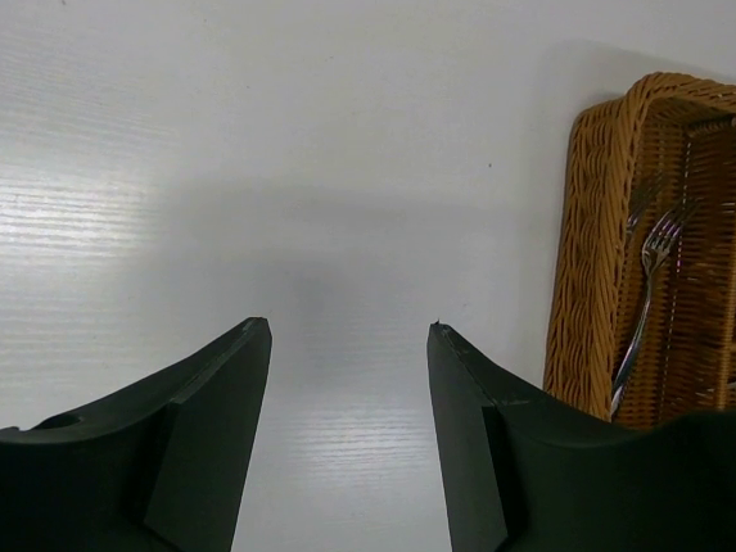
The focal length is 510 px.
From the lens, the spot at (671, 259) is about 41.5 cm away.
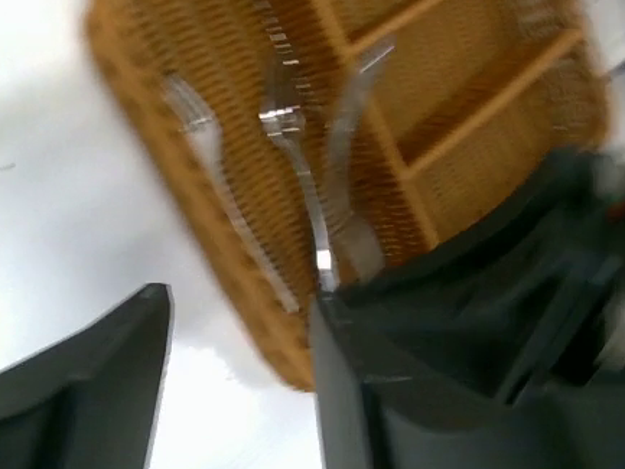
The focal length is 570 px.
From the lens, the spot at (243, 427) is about 34.7 cm away.
